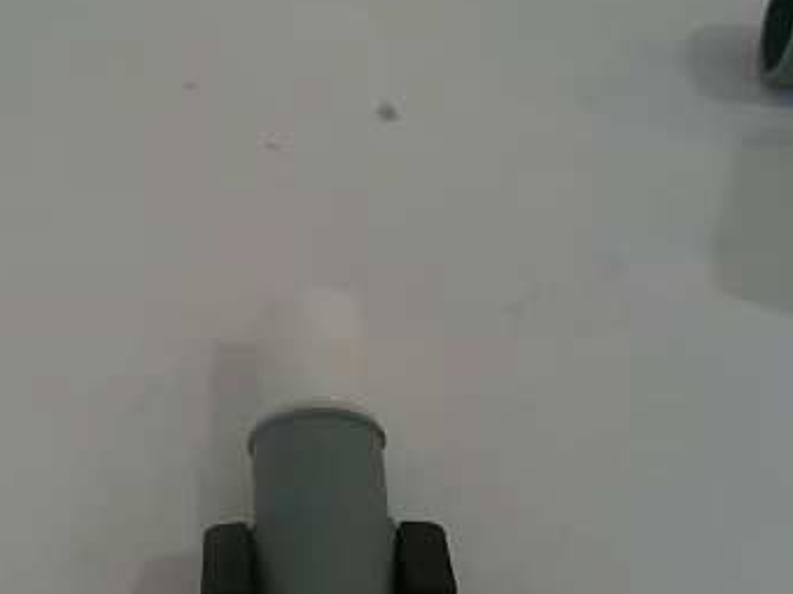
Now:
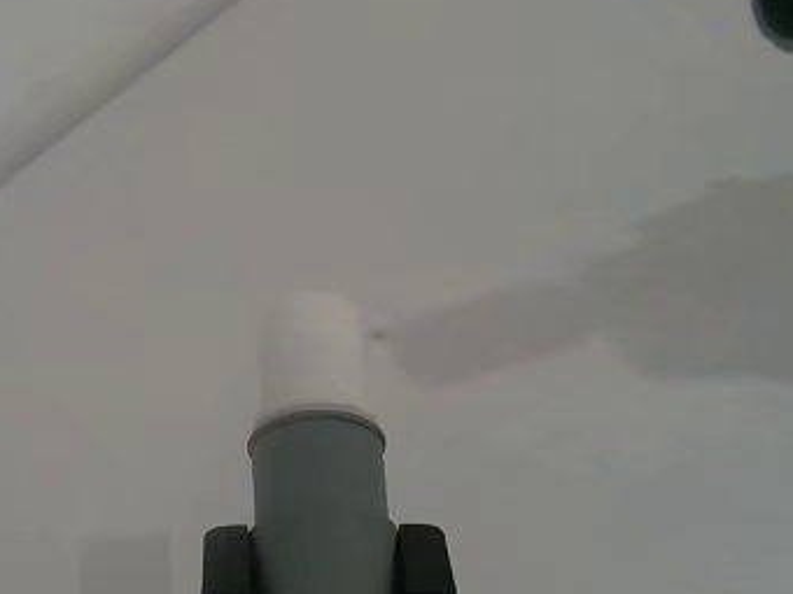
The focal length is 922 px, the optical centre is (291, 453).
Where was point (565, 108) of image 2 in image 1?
out of view
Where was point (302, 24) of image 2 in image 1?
out of view
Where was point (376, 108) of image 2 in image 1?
out of view
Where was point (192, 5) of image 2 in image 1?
out of view
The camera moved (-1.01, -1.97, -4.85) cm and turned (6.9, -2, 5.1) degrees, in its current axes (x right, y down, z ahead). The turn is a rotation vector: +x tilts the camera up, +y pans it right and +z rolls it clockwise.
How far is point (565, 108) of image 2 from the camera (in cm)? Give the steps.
In image 1: out of view, so can't triangulate
Depth by eye: about 31.0 cm
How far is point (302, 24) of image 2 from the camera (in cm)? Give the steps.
In image 1: out of view, so can't triangulate
Depth by eye: about 32.9 cm
